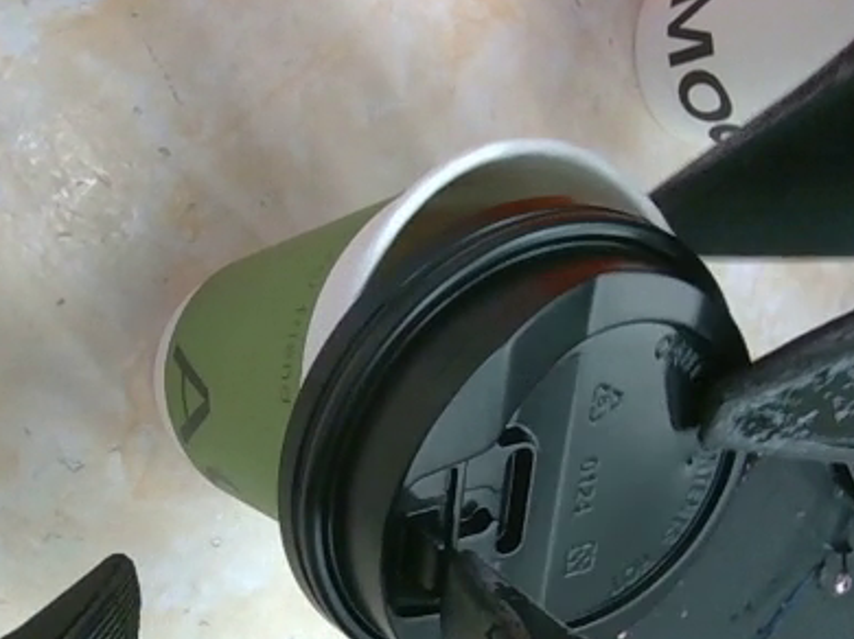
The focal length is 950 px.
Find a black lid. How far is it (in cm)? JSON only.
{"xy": [495, 430], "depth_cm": 14.4}
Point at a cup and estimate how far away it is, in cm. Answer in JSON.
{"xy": [250, 327], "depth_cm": 18.8}
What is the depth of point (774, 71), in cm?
28.1
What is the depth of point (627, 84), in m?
0.321
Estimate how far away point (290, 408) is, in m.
0.159
